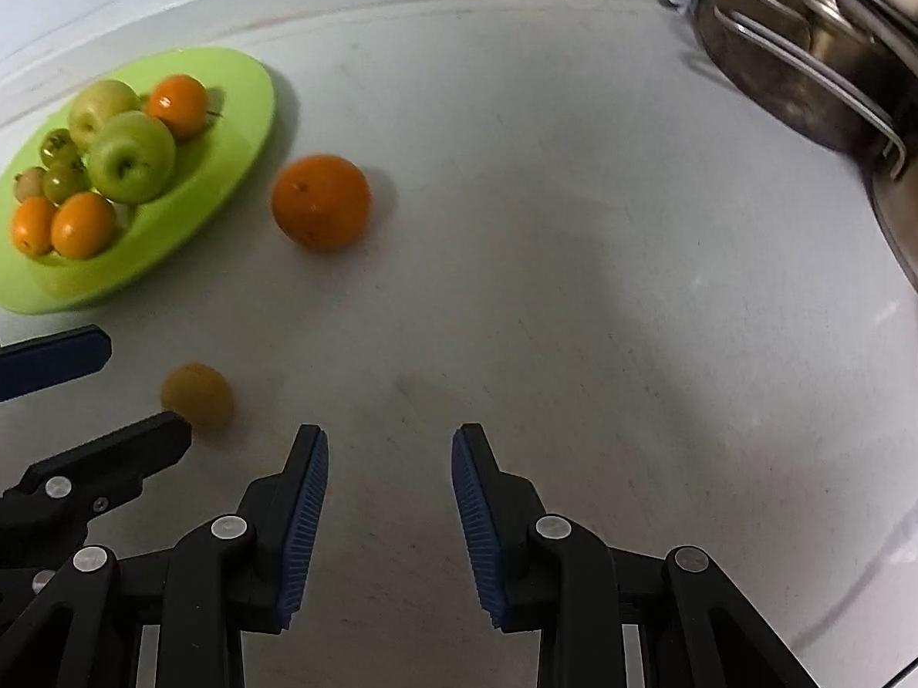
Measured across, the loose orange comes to 43 millimetres.
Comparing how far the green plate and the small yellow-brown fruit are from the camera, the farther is the green plate.
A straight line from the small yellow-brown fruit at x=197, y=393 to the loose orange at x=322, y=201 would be 88 millimetres long.
